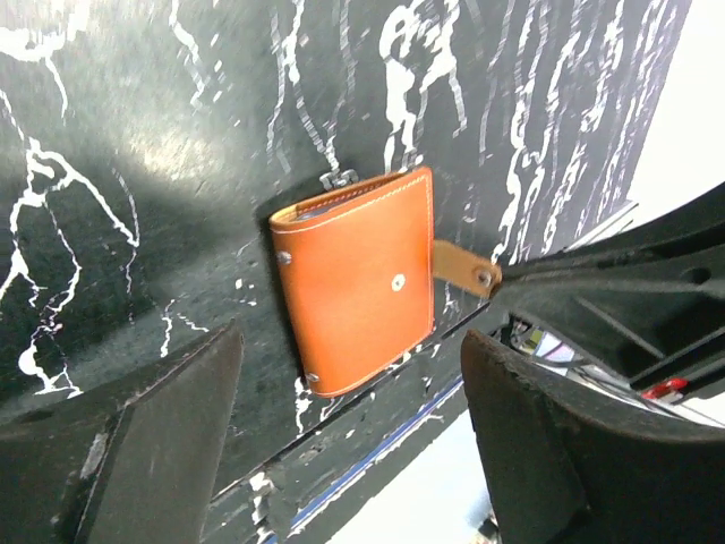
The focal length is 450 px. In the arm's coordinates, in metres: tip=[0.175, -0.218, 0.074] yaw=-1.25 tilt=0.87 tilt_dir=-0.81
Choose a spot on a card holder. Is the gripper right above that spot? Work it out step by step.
Card holder: at (358, 254)
Where the gripper would land: (247, 271)
Gap right in the image ~ 0.041 m
Gap up in the image ~ 0.001 m
Image right, in the arm's axes = (cos(yaw), sin(yaw)) = (cos(-1.25), sin(-1.25)) = (0.315, -0.949)
Image up, in the arm's axes = (-sin(yaw), cos(yaw)) = (0.949, 0.315)
Move = gap right * image right + gap up * image up = 0.041 * (0.315, -0.949) + 0.001 * (0.949, 0.315) = (0.014, -0.039) m
New position = tip + move = (0.175, -0.218) + (0.014, -0.039) = (0.189, -0.257) m
Distance to move = sqrt(0.014**2 + (-0.039)**2) = 0.041 m
Lined up (within 0.02 m)? 0.041 >= 0.02, so no
